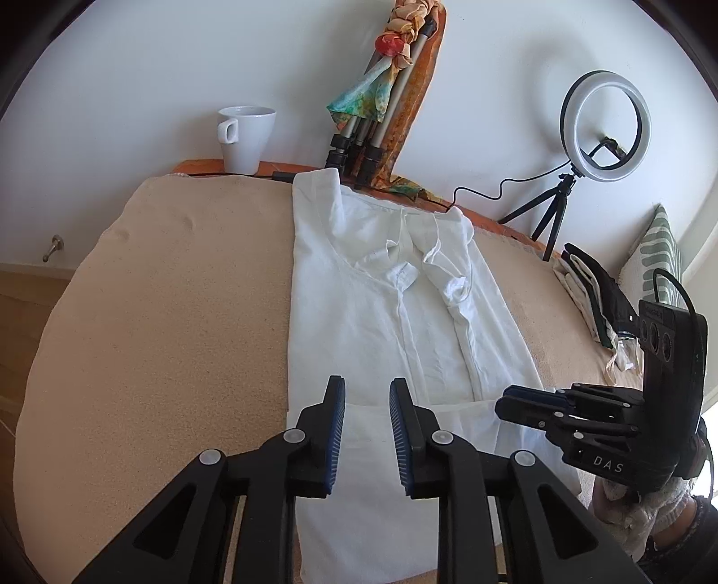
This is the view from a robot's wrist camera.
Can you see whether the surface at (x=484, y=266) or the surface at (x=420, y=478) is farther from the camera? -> The surface at (x=484, y=266)
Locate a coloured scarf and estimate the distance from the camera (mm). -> (x=382, y=90), 271 millimetres
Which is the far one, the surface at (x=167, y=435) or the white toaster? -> White toaster not visible
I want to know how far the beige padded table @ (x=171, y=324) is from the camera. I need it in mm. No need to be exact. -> 166 millimetres
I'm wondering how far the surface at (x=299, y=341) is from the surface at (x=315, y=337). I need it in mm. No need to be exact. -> 13 millimetres
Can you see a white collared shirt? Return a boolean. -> True
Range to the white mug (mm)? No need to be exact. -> 284 millimetres
